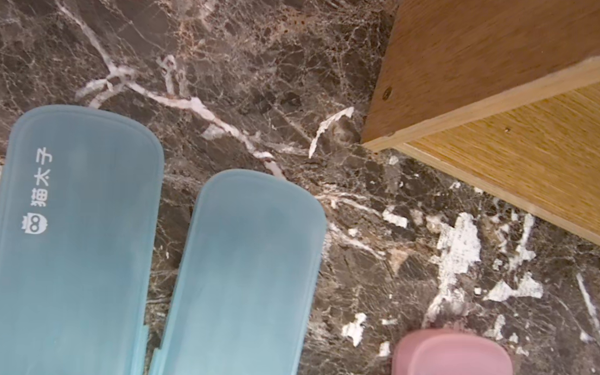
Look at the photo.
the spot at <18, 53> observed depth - 17 centimeters
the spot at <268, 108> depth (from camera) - 22 centimeters
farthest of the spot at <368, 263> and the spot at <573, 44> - The spot at <368, 263>
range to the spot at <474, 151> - 25 centimeters
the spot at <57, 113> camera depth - 16 centimeters
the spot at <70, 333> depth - 15 centimeters
